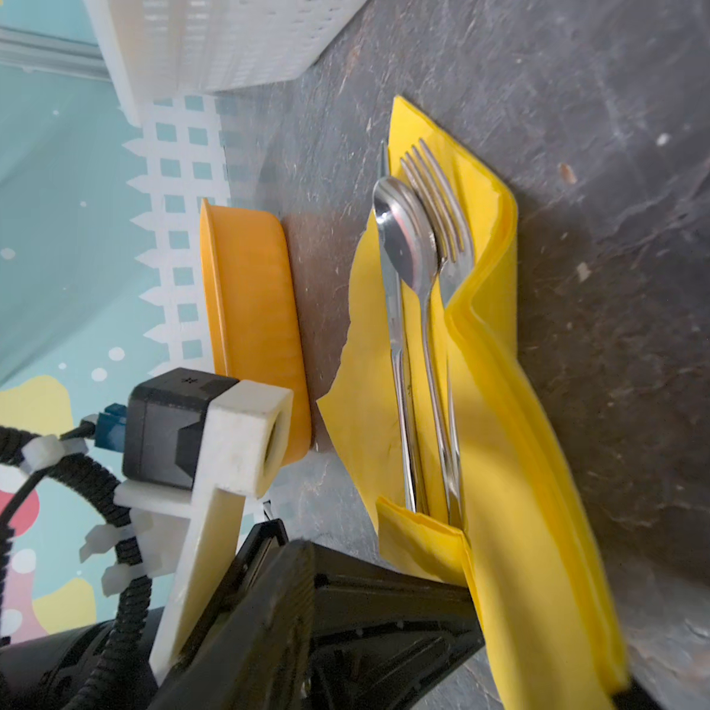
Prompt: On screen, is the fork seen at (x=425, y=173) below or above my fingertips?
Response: above

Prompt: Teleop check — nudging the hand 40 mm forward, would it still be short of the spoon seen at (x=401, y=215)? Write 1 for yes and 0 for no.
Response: 1

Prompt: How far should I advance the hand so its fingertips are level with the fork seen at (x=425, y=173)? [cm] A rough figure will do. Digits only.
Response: 10

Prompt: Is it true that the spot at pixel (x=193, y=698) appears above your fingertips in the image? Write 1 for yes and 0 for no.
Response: 0

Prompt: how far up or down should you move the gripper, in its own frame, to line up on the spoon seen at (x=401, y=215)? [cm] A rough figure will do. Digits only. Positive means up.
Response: 6

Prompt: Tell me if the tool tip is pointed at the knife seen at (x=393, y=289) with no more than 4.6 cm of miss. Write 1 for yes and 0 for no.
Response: 1

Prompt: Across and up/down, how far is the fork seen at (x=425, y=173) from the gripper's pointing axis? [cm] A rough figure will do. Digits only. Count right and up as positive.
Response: (1, 7)

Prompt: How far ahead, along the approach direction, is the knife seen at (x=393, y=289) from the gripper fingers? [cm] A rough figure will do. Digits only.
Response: 12

